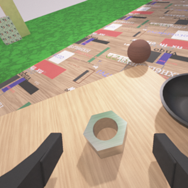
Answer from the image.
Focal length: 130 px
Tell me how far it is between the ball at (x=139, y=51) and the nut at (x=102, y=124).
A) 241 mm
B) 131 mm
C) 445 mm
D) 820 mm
B) 131 mm
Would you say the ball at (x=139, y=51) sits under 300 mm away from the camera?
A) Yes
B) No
A) Yes
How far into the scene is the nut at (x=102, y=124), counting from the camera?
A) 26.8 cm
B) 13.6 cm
B) 13.6 cm
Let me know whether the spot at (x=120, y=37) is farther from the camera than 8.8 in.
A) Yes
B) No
A) Yes
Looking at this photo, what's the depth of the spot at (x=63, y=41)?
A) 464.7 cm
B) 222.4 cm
B) 222.4 cm
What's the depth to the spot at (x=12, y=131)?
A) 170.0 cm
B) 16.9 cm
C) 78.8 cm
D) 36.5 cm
B) 16.9 cm
